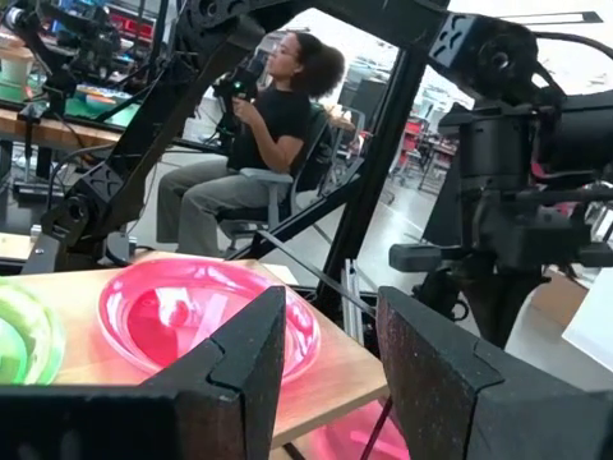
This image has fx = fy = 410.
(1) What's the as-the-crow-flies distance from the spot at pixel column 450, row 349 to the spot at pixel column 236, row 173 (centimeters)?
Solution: roughly 193.9 cm
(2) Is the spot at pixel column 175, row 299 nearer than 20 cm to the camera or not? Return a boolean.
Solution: false
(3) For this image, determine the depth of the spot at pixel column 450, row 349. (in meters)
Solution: roughly 0.070 m
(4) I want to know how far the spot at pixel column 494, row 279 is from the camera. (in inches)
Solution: roughly 13.9 in
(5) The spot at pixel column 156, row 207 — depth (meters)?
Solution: roughly 2.149 m
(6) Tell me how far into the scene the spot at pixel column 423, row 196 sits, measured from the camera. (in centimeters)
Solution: roughly 488.2 cm
